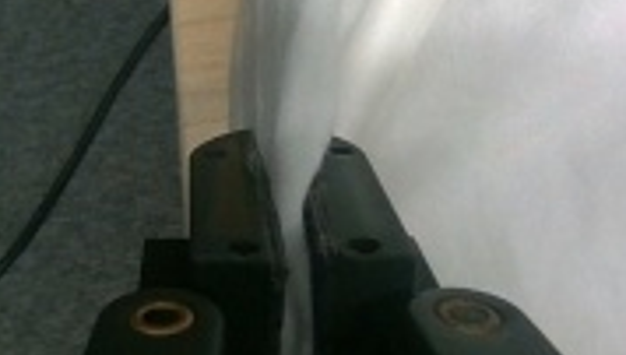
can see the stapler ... 0
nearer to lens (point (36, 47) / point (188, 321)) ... Point (188, 321)
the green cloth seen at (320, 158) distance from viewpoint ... Green cloth not found
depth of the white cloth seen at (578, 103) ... 15.0 cm
